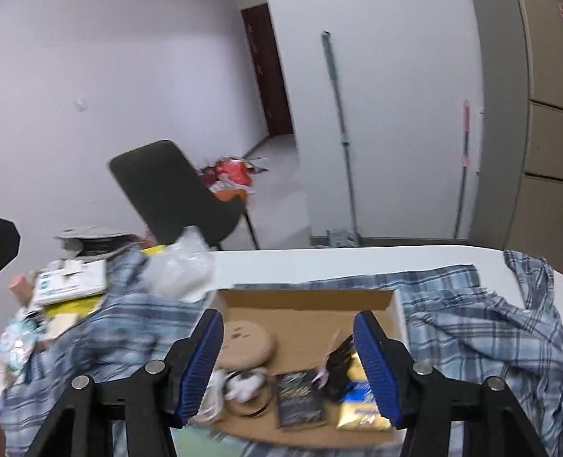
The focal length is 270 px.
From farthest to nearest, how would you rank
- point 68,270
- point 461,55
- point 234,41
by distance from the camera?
point 234,41 > point 461,55 > point 68,270

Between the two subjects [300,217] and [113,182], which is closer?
[113,182]

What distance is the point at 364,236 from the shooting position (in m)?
1.50

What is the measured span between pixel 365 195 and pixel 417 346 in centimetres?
117.4

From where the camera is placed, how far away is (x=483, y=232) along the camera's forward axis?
3.400 ft

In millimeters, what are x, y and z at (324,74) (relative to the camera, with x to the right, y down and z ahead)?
(193, -713, 1089)

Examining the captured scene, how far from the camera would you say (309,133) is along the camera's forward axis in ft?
4.18

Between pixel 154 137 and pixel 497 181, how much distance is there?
2.30 m

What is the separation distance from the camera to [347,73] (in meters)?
1.06

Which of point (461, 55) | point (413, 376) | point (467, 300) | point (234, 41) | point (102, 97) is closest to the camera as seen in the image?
point (413, 376)

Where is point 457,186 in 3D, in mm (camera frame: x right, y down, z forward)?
(892, -228, 1150)

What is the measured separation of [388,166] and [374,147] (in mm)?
118

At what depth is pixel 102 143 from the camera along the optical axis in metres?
1.48

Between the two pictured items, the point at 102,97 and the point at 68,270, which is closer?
the point at 68,270

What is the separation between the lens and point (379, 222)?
1.42 m

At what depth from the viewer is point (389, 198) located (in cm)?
132.4

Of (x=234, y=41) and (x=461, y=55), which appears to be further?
(x=234, y=41)

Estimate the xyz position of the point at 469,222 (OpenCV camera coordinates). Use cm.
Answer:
(104.4, -5.0, 123.8)

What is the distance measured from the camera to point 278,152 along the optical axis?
3419mm

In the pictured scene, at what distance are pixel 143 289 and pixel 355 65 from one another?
118.2 cm

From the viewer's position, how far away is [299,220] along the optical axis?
2.00 meters

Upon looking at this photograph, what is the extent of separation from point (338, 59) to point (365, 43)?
0.15 metres

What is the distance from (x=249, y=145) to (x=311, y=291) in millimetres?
3450
